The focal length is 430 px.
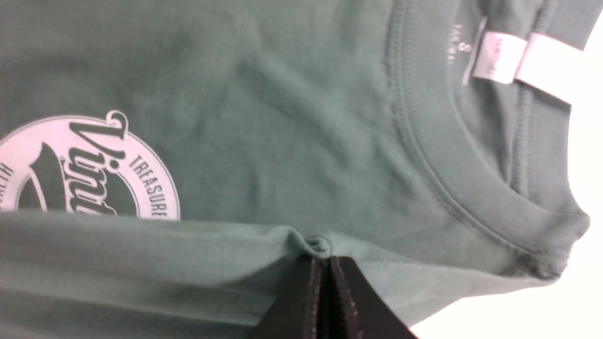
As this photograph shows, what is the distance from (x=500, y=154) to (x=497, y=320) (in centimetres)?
9.0

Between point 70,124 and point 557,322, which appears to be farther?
point 557,322

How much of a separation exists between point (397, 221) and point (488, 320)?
0.082 meters

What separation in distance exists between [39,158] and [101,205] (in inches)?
1.18

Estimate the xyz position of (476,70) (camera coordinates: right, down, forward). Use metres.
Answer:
(0.074, -0.048, 0.192)

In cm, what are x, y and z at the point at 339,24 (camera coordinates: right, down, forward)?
(1.2, -6.5, 18.2)

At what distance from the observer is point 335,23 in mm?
182

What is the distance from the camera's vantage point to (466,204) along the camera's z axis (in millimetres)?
195

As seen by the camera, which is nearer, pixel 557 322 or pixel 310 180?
pixel 310 180

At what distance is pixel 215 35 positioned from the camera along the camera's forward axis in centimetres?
17.5

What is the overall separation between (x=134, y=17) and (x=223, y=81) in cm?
4.1

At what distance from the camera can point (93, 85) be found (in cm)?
17.2

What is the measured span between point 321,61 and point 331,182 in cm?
5.2

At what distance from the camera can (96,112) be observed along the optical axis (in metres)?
0.173

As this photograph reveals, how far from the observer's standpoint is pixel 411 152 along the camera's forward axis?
0.192 m

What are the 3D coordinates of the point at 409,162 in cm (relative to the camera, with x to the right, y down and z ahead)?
(4.4, -0.7, 19.3)

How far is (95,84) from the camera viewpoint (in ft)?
0.565

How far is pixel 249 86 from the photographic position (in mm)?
180

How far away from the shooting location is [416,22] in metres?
0.186

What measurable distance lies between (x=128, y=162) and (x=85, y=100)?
3.0 cm

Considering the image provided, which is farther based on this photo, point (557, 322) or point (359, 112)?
point (557, 322)
